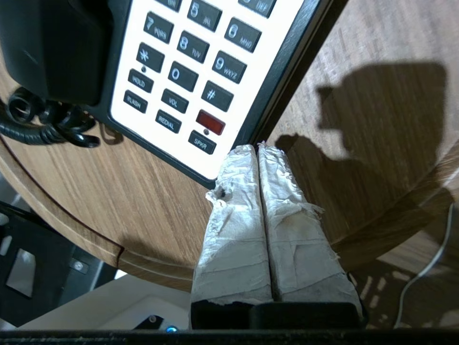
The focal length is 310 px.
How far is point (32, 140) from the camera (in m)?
0.225
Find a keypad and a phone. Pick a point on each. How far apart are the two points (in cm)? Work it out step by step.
Keypad: at (241, 34), depth ≈ 13.0 cm
Phone: at (182, 70), depth ≈ 14.8 cm
Difference in the image plane ≈ 2.9 cm
Depth difference = 14.8 - 13.0 = 1.8 cm
Distance = √(difference in the image plane² + depth difference²) = √(2.9² + 1.8²) = 3.4 cm
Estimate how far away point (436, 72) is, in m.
0.148
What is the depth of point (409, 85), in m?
0.154
